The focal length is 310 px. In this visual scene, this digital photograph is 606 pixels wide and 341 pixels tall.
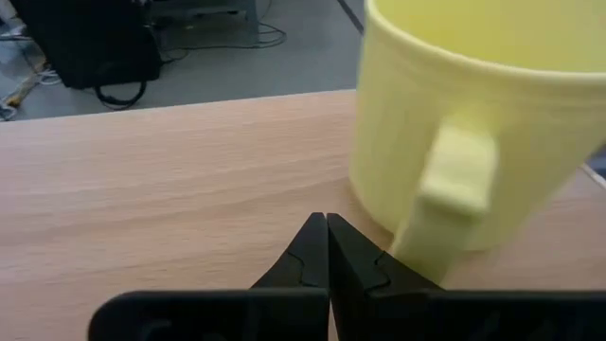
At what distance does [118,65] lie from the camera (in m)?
1.972

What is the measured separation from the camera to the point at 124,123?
0.655ft

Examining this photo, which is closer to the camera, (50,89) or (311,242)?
(311,242)

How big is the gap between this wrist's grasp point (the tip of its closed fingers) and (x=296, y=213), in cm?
4.6

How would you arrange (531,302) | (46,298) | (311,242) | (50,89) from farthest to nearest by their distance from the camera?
(50,89) > (46,298) > (311,242) > (531,302)

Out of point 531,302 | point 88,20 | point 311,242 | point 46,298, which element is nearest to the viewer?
point 531,302

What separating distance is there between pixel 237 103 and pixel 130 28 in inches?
83.56

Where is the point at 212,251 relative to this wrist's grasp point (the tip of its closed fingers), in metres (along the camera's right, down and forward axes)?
(-0.051, 0.017, 0.030)

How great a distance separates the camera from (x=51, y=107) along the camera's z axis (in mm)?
1910

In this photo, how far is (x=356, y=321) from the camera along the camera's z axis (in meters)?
0.069

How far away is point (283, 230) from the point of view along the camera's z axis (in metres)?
0.147

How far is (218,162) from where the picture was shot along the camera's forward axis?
17.7 centimetres

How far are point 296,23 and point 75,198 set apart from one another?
9.429 feet

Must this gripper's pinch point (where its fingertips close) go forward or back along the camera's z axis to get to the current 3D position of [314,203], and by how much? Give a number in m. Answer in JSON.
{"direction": "forward", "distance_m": 0.049}

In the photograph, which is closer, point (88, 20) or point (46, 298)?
point (46, 298)

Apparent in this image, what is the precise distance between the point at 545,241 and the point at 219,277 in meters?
0.153

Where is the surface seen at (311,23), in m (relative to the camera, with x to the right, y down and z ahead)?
(0.101, -1.323, 2.698)

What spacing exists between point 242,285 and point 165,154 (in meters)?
0.096

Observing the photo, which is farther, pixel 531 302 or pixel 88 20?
pixel 88 20

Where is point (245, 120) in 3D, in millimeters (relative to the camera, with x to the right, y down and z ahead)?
(-36, -34, 202)

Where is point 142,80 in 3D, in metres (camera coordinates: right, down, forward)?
(-1.080, -0.627, 2.080)

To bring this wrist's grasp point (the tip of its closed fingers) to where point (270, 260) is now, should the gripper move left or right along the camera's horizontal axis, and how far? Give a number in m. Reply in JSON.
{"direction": "left", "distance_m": 0.024}

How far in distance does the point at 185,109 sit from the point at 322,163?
0.343 feet

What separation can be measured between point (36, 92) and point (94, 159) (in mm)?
2503

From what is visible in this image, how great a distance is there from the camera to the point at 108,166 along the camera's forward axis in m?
0.175

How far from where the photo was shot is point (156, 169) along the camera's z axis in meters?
0.173

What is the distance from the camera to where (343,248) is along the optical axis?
0.256 feet
